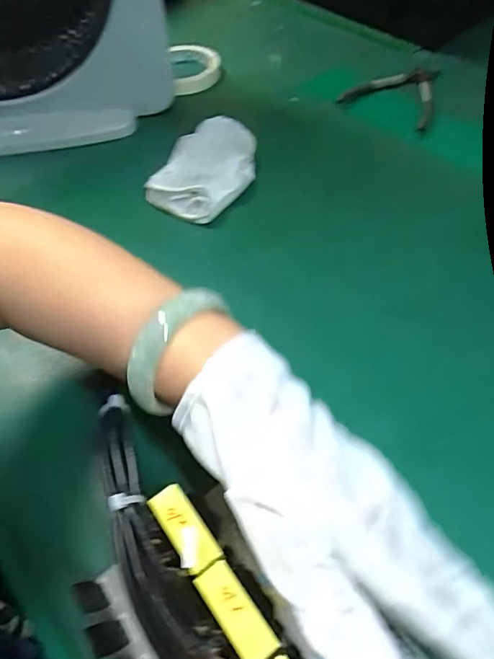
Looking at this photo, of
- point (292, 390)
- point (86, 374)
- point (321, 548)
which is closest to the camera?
point (321, 548)

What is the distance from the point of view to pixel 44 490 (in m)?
0.315

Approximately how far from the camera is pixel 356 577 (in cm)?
17.0

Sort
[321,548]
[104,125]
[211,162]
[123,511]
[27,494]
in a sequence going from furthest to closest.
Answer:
[104,125] → [211,162] → [27,494] → [123,511] → [321,548]

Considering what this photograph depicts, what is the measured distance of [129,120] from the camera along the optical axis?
1.678 ft

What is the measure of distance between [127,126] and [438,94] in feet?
1.208

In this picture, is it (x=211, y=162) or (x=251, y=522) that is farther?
(x=211, y=162)

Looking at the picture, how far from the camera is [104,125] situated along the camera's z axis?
0.511 meters

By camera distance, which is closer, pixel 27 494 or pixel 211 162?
pixel 27 494

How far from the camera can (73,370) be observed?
13.97 inches

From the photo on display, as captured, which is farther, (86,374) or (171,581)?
(86,374)

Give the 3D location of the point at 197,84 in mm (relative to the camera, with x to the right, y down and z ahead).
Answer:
(-62, -306, 568)

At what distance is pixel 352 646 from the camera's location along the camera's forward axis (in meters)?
0.153

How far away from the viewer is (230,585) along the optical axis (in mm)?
218

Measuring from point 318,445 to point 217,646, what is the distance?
0.106 meters

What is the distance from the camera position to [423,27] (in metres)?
0.652

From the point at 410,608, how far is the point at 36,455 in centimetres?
26.7

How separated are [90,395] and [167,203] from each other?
20.1 centimetres

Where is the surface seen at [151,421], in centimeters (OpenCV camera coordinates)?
(-6.8, 6.5, 32.3)

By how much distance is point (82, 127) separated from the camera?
0.511 meters

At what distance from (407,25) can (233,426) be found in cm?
70.2

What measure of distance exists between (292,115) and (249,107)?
54 mm

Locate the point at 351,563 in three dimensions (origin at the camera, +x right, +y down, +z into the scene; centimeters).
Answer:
(3.9, 8.8, 17.1)
